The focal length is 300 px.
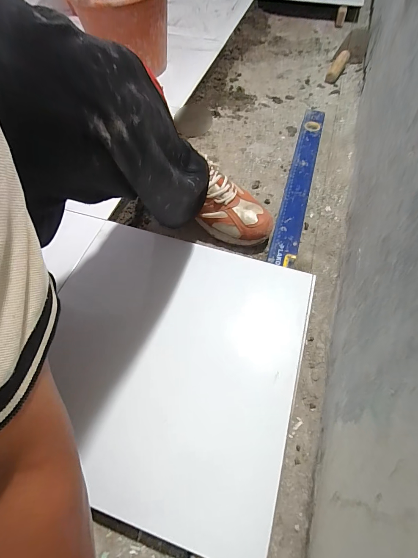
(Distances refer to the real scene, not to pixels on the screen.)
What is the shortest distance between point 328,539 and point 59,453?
266 mm

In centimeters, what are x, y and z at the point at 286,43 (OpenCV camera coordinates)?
(29.1, -88.7, 112.4)

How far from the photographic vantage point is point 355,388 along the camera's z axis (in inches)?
12.97

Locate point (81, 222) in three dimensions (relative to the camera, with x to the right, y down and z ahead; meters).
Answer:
(-0.248, -0.109, 0.581)

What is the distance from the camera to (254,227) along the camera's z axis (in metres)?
0.546

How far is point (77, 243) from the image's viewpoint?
1.818 feet

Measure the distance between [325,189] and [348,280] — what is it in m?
0.279

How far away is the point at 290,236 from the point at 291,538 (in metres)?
0.450

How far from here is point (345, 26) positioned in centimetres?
121.2

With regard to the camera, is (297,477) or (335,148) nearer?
(297,477)

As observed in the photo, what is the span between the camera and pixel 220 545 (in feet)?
1.101

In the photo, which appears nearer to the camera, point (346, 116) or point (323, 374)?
point (323, 374)

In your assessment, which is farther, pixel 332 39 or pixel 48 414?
pixel 332 39

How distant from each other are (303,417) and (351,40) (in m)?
1.242

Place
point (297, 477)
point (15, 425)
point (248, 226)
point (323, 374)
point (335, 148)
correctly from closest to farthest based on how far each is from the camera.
point (15, 425) → point (297, 477) → point (323, 374) → point (248, 226) → point (335, 148)

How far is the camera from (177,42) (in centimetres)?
106.2

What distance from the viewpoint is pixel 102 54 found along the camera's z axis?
0.175m

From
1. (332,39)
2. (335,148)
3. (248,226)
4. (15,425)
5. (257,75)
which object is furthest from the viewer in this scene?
(332,39)

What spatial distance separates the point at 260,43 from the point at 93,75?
122.9 centimetres

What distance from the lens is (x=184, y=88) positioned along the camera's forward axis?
0.938 meters

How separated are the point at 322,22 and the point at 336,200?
1.049 m

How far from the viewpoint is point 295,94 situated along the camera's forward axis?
0.892 metres

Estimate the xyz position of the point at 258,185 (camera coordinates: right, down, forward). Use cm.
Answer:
(11.1, -20.9, 67.0)
